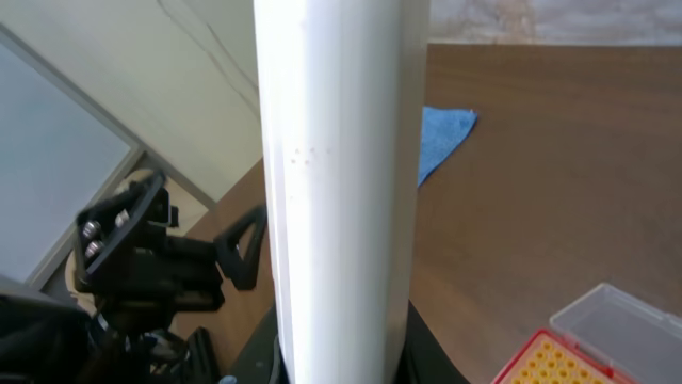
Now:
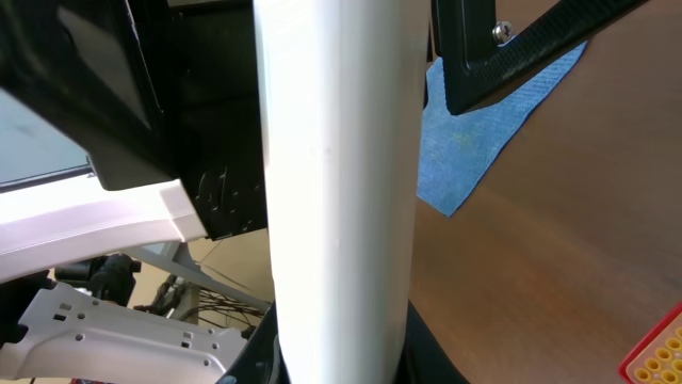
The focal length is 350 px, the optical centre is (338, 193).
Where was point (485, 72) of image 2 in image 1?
moved
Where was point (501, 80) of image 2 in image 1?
moved
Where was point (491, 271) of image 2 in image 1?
hidden
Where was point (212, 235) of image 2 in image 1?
moved
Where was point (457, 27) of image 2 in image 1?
moved
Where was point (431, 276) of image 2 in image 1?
hidden
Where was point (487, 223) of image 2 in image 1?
hidden
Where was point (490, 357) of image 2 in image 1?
out of view
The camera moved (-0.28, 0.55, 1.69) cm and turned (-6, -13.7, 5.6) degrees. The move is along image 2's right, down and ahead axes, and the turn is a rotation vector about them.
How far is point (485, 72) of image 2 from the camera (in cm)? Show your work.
In image 1: it moved, so can't triangulate
Estimated depth ≈ 11.2 cm
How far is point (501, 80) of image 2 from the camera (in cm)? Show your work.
In image 1: it moved, so can't triangulate
Estimated depth ≈ 10.5 cm
